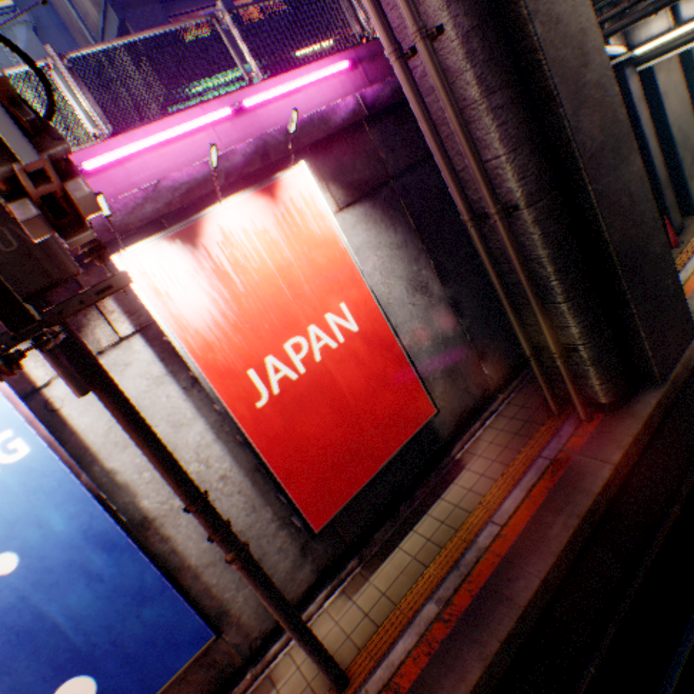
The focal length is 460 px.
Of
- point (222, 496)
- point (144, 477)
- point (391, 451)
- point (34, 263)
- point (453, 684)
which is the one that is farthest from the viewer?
point (391, 451)

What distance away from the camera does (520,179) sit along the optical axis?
6.05 m

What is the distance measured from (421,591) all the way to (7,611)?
464 cm

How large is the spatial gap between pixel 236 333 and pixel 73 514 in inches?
98.3

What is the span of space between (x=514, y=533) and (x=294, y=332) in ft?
13.6

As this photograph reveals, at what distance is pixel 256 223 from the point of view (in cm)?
589

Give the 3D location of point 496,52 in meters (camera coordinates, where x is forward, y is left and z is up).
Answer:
(5.58, -1.97, 3.89)

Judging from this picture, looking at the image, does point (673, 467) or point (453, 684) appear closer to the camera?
point (453, 684)

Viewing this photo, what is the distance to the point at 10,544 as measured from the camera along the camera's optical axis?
4.92 m

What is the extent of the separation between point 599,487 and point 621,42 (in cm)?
895

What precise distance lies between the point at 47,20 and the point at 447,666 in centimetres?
2405

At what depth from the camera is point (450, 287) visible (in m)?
8.42

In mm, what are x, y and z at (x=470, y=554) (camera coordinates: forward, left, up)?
(6547, -1757, -2884)

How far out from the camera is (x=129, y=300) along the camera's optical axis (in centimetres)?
582

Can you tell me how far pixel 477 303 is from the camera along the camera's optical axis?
8769 millimetres

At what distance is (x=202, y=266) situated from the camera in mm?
5603

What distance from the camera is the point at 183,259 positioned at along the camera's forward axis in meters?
5.50

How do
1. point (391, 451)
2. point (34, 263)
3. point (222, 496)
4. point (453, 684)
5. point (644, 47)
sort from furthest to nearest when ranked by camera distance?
point (644, 47) > point (391, 451) > point (222, 496) > point (453, 684) > point (34, 263)

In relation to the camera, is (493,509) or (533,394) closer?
(493,509)

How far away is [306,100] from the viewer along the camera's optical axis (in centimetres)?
717

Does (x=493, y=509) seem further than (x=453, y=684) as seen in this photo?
Yes

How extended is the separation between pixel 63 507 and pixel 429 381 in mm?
5505

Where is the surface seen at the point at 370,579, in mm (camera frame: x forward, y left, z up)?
(7178, -387, -3454)
